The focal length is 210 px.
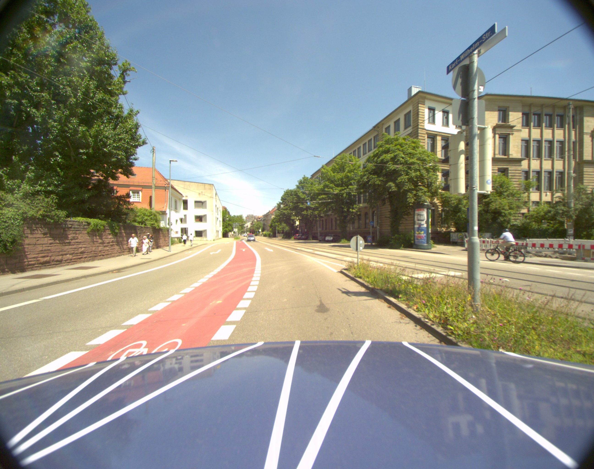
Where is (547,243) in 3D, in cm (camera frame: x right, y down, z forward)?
(1860, 50, 1556)

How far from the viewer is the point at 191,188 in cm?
4879

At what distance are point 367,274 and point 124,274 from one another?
11.4 meters

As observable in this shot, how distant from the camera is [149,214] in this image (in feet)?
68.6

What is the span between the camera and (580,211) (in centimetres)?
1575

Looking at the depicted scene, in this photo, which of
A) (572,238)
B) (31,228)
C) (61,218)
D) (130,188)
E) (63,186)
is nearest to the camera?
(31,228)

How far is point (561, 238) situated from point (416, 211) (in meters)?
10.8

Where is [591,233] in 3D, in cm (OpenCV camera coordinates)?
(2208, -26, 1573)

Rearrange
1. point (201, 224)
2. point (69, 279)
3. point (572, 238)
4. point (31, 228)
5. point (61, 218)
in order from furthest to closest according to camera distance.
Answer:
point (201, 224)
point (572, 238)
point (61, 218)
point (31, 228)
point (69, 279)

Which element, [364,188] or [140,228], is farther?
[364,188]

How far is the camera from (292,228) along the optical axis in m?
65.3

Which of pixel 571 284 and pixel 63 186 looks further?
pixel 63 186

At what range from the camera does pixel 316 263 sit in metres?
11.7

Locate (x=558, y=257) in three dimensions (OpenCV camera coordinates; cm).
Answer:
(1816, 148, 1455)

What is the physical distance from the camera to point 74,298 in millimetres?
6180

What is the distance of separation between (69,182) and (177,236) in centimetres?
2014

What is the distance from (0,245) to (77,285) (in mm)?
3424

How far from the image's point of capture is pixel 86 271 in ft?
32.8

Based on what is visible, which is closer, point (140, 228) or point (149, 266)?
point (149, 266)

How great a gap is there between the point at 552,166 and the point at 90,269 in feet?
167

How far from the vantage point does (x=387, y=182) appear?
66.9 ft

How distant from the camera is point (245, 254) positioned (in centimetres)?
1772

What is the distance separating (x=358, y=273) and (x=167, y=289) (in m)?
6.33
